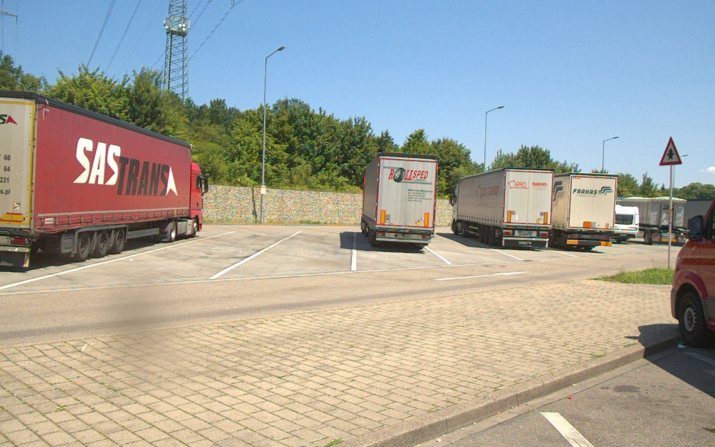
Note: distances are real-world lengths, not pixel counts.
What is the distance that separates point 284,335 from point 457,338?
207 centimetres

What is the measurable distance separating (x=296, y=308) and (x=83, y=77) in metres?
38.7

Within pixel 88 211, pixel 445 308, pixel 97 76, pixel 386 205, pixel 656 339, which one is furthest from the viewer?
pixel 97 76

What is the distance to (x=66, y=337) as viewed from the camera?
7490 millimetres

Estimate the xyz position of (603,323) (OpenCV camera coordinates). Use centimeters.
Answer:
(354, 136, 901)

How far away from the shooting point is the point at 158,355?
6299mm

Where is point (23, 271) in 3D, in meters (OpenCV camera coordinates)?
(-8.13, 1.10, 15.47)

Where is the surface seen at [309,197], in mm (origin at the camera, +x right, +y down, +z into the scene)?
(-3988, -2079, 52403)

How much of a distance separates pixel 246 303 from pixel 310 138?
47316 millimetres

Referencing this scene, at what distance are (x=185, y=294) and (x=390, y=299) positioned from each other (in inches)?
157

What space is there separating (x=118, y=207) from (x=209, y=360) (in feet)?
49.8

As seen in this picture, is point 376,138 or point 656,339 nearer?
point 656,339

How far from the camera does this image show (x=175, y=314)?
31.0 ft

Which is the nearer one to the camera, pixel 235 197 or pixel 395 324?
pixel 395 324

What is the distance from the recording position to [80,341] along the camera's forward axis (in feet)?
22.1

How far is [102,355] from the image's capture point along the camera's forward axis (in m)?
6.19

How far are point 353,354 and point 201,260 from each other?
13914 mm

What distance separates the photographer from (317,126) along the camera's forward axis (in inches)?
2263

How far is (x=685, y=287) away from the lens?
8426 millimetres

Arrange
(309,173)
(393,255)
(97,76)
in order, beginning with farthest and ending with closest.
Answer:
(309,173) → (97,76) → (393,255)

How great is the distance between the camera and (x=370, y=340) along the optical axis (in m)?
7.32

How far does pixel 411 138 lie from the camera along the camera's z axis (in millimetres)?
70664
